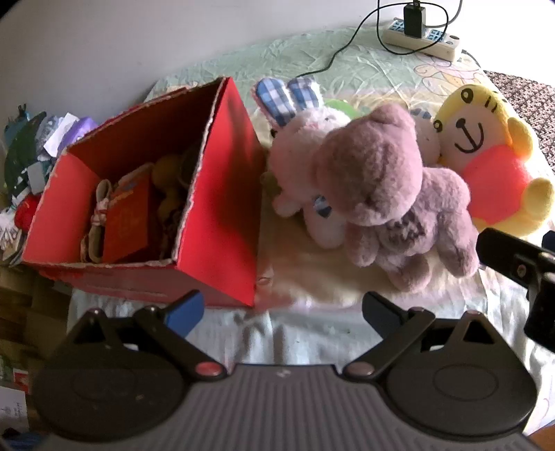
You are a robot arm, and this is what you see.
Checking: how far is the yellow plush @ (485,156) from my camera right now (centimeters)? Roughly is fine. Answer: 18 cm.
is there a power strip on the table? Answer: yes, near the back edge
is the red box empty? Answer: no, there are a few things inside it.
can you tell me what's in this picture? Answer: a black gripper is over a table with a patterned cloth, where an open red box sits beside a pile of stuffed toys, with a white power strip behind them.
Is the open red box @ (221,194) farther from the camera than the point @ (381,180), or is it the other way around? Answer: The open red box.
